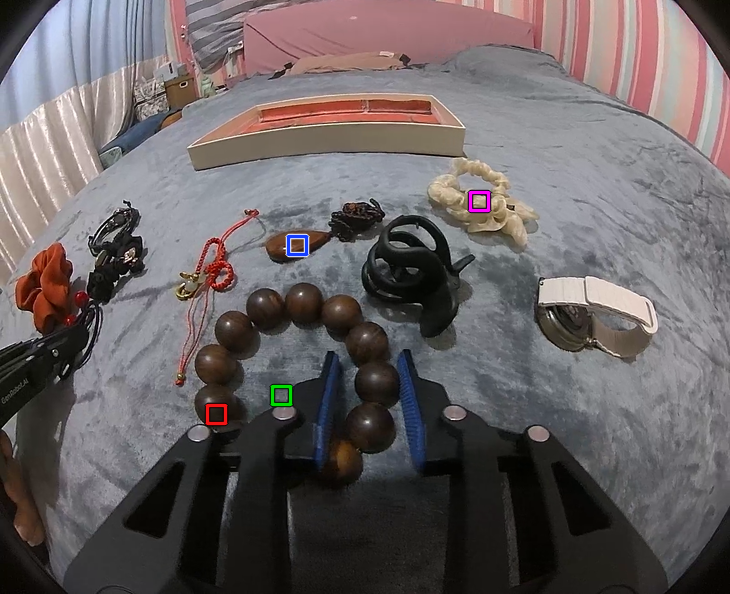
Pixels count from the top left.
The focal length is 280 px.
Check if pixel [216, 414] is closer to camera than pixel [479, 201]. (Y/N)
Y
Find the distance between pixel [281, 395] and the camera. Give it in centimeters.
11.4 cm
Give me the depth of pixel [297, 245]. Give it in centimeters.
16.5 cm
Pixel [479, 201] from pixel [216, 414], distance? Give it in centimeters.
18.5 cm
